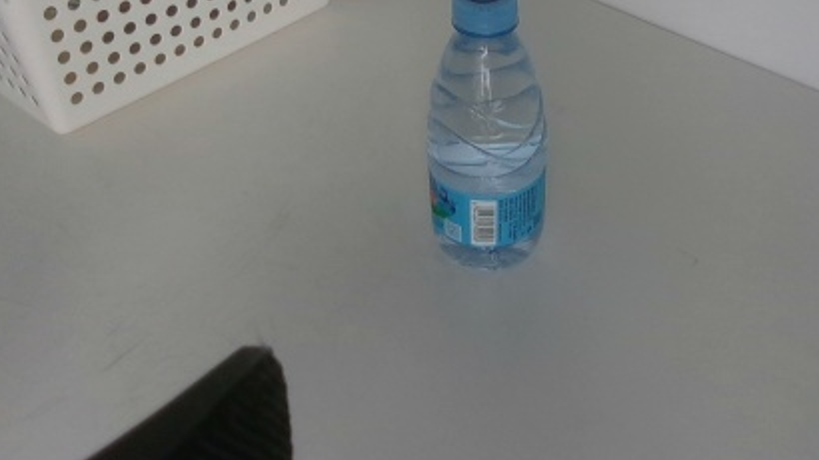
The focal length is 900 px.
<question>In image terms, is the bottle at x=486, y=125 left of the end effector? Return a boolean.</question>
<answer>true</answer>
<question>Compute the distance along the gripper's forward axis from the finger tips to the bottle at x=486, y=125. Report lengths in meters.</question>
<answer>0.329m</answer>
